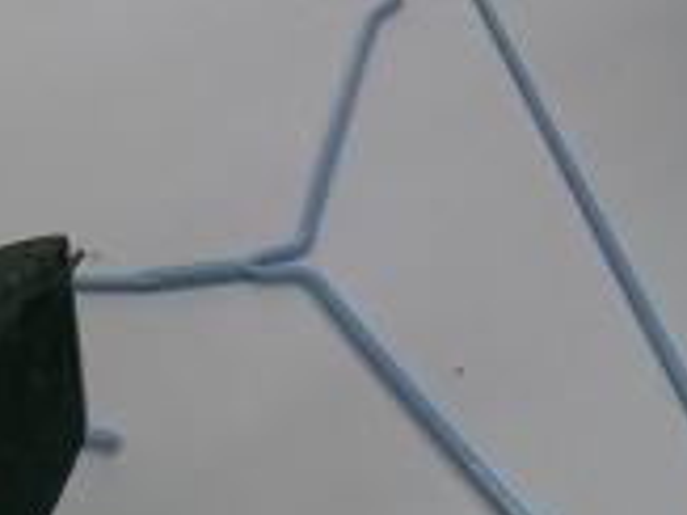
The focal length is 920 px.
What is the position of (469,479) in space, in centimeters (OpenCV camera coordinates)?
(3.3, 5.8, 24.0)

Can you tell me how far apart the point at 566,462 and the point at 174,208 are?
0.143m

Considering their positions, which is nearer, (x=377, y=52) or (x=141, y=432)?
(x=141, y=432)

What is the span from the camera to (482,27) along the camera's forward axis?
0.371 meters

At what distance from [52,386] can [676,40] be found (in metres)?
0.343

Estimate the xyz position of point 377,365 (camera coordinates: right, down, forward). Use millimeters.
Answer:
(10, 30, 260)

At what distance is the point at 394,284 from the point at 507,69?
0.119m

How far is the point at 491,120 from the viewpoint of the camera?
0.334 meters

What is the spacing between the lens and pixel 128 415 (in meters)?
0.247

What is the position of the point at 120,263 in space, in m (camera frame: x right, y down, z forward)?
(-0.068, 0.002, 0.280)

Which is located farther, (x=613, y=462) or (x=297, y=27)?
(x=297, y=27)

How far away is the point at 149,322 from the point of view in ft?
0.875

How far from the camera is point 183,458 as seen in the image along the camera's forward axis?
0.785ft

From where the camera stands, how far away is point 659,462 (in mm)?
247

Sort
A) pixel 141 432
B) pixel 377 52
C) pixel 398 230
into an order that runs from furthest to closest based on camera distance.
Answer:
pixel 377 52, pixel 398 230, pixel 141 432

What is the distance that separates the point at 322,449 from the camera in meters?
0.243

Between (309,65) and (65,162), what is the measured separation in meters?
0.100

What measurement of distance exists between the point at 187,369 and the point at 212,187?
0.071 metres

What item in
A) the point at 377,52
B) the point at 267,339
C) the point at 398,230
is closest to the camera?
the point at 267,339

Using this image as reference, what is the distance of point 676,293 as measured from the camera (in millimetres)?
286

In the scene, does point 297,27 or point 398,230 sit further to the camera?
point 297,27

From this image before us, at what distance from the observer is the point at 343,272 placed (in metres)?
0.283

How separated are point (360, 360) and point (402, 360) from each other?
1.2 centimetres
